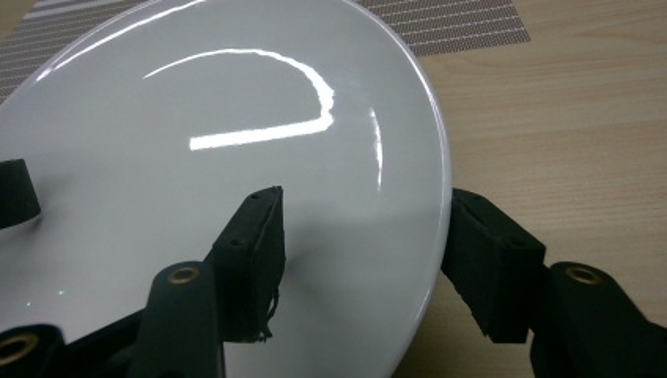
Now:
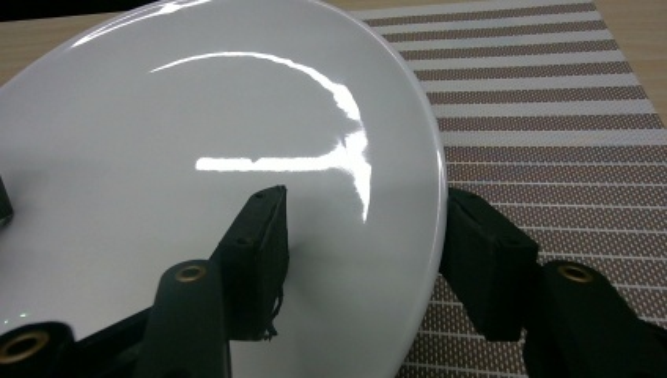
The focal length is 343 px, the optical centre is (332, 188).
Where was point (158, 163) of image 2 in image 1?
out of view
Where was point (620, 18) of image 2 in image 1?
out of view
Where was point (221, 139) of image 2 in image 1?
out of view
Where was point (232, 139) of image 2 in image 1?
out of view
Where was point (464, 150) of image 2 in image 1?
out of view
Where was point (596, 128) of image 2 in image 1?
out of view
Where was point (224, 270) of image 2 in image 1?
on the gripper
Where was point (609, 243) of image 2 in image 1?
out of view
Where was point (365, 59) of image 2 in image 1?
out of view
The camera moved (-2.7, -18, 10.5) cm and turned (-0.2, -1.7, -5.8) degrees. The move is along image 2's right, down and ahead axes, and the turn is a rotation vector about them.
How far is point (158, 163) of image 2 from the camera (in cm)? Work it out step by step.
In image 1: out of view, so can't triangulate
Estimated depth ≈ 16.2 cm
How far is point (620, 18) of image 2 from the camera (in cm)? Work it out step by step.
In image 1: out of view, so can't triangulate
Estimated depth ≈ 23.3 cm
